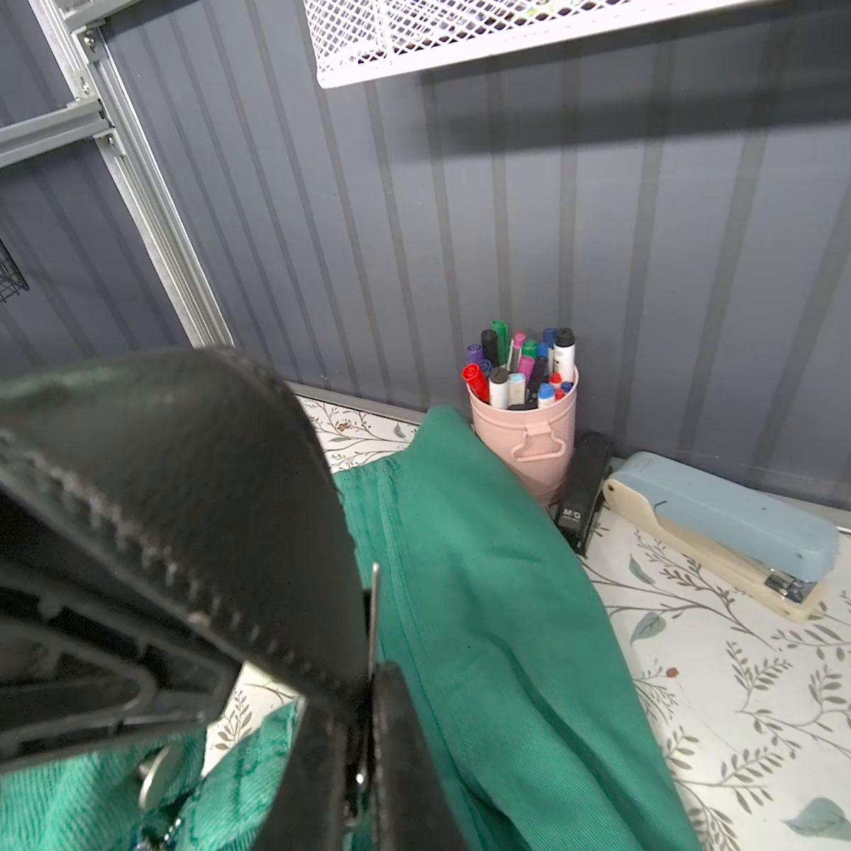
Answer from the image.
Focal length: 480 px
> How far is it, along the gripper's heading, from the fingertips to the blue stapler? Report lengths in inches. Round it. Write numbers in words.
eight inches
> How far left or right should I steer the arm to line up with the blue stapler? Report lengths in inches. Round it. Write numbers in words.
ten inches right
